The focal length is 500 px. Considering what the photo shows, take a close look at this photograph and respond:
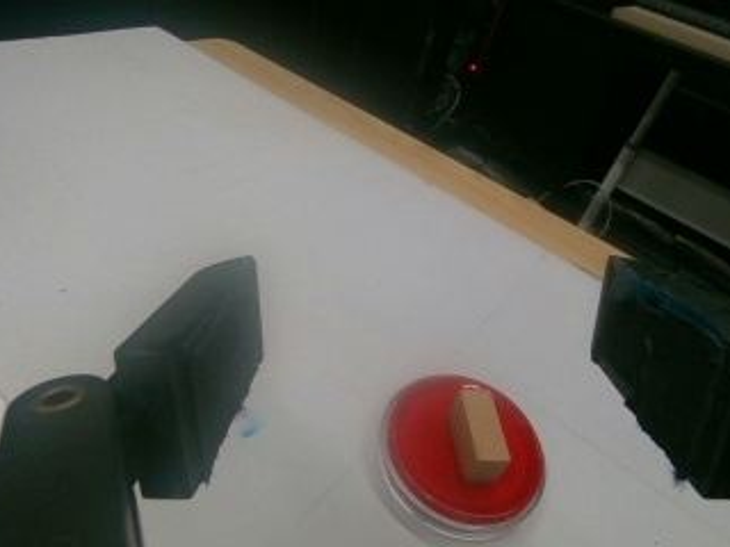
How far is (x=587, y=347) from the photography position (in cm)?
31.8

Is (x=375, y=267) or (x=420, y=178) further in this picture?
(x=420, y=178)

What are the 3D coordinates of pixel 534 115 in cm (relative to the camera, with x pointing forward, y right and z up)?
(163.9, 57.4, 53.4)

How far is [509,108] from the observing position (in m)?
1.696

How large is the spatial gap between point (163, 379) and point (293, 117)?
449 mm

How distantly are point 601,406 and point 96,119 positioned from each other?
42.9cm

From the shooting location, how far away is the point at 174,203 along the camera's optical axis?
0.347m

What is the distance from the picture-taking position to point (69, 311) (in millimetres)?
264

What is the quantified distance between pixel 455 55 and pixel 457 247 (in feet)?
5.267

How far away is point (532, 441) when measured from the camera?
0.237m

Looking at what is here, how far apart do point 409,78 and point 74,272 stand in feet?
5.284

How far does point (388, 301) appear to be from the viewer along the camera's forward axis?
1.034 feet

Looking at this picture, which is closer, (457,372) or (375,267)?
(457,372)

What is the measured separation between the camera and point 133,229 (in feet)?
1.054

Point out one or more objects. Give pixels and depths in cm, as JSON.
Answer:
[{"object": "small wooden block", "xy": [480, 436], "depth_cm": 20.7}, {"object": "round red dish", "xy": [416, 450], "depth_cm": 22.3}]

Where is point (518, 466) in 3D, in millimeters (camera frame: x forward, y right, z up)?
(226, 72, -89)

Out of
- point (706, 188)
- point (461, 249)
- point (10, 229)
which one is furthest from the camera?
point (706, 188)

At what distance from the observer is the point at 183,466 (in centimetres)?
6.8
